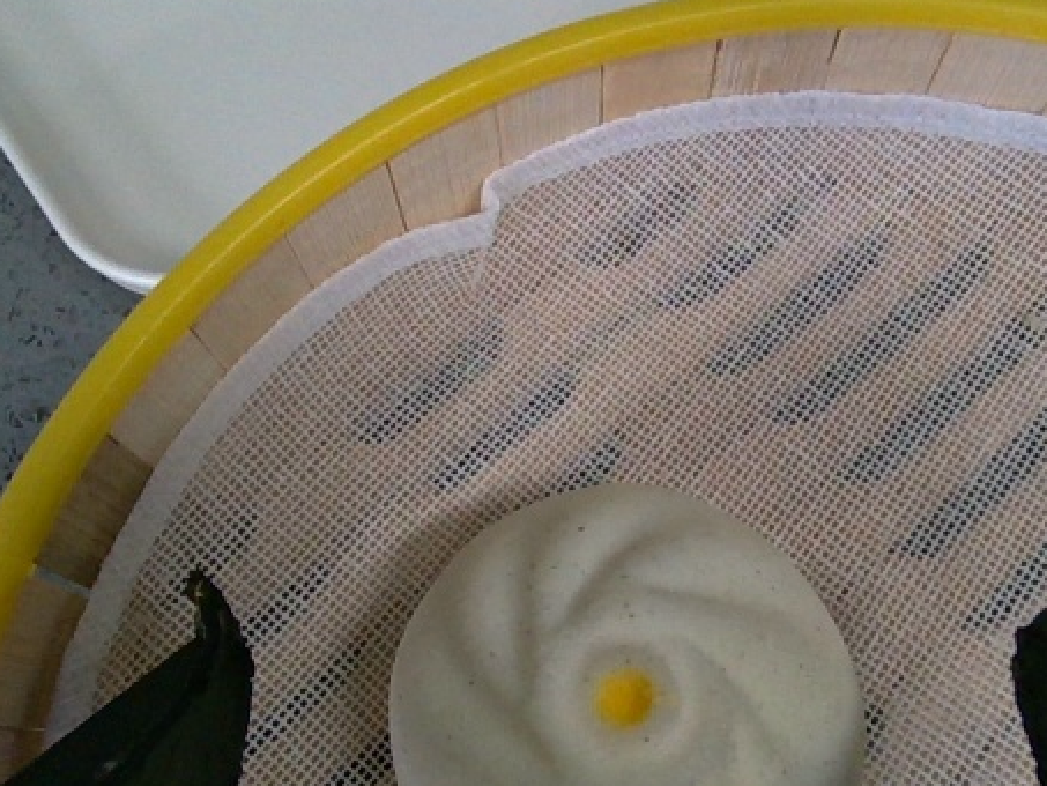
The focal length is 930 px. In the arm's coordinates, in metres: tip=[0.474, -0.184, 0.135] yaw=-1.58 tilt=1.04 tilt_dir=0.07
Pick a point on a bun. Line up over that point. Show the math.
Bun: at (622, 759)
Going straight down, the gripper lands at: (619, 653)
Gap right in the image ≈ 0.000 m
Gap up in the image ≈ -0.012 m
Image right, in the arm's axes = (cos(yaw), sin(yaw)) = (cos(-1.58), sin(-1.58)) = (-0.009, -1.000)
Image up, in the arm's axes = (-sin(yaw), cos(yaw)) = (1.000, -0.009)
Move = gap right × image right + gap up × image up = 0.000 × (-0.009, -1.000) + (-0.012) × (1.000, -0.009) = (-0.012, 0.000) m
New position = tip + move = (0.474, -0.184) + (-0.012, 0.000) = (0.462, -0.184) m
Length of the move = √((-0.012)² + 0.000²) = 0.012 m
Lined up already (within 0.02 m)? 0.012 < 0.02, so yes
